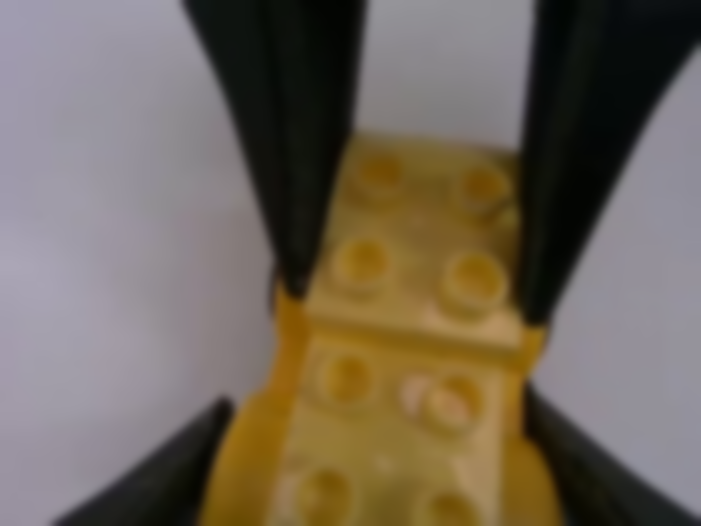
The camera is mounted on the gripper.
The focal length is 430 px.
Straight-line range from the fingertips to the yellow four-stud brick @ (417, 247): 5cm.
